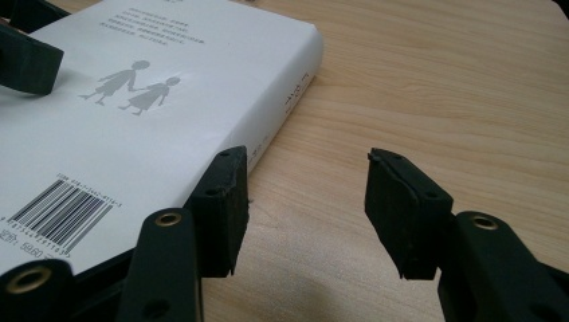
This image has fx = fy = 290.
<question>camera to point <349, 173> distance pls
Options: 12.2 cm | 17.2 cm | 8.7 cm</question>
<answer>17.2 cm</answer>
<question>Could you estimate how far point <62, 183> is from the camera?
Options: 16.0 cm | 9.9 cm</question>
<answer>9.9 cm</answer>
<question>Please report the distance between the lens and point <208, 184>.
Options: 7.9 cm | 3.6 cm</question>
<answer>7.9 cm</answer>
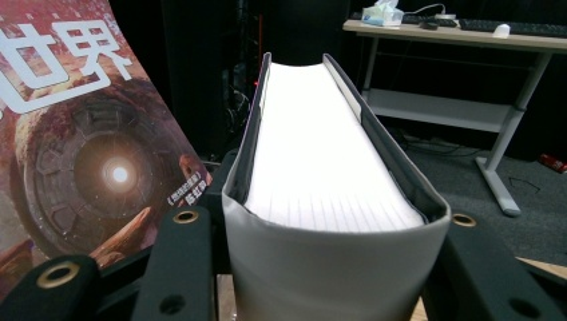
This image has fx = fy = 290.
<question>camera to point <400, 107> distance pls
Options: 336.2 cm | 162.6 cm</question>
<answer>162.6 cm</answer>
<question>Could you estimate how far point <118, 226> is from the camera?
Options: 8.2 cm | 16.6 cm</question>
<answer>16.6 cm</answer>
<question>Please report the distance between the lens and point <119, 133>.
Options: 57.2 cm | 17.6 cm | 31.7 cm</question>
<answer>17.6 cm</answer>
